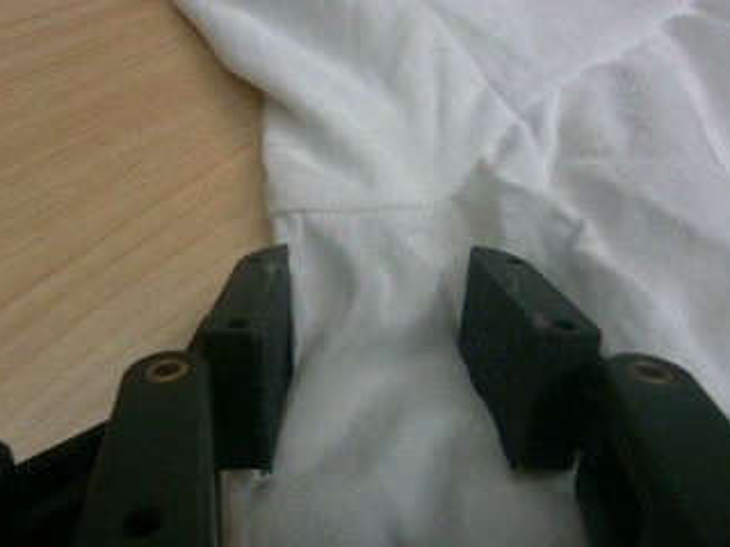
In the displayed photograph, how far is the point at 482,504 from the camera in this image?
81 mm

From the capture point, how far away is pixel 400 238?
0.362 ft

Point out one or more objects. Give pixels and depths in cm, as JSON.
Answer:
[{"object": "cloth", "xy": [386, 172], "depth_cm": 12.3}]

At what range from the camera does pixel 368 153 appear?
0.410ft

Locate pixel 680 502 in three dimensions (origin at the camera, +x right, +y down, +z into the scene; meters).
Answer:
(0.031, 0.023, 0.051)

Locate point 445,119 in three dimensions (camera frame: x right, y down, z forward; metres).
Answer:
(0.022, -0.043, 0.139)

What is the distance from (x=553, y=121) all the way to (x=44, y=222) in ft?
0.468

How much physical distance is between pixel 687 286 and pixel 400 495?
82 mm

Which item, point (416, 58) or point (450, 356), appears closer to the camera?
point (450, 356)

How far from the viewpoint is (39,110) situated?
138mm

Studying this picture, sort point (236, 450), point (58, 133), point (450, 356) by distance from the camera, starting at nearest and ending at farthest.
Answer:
point (236, 450), point (450, 356), point (58, 133)

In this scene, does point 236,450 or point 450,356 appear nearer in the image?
point 236,450

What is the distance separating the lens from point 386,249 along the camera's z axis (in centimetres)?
10.8

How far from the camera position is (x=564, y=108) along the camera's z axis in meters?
0.154

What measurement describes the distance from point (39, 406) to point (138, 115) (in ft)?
0.283

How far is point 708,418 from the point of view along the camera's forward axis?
62 mm

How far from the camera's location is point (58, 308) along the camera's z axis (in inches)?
4.31

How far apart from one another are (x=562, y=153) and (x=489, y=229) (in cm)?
4.1
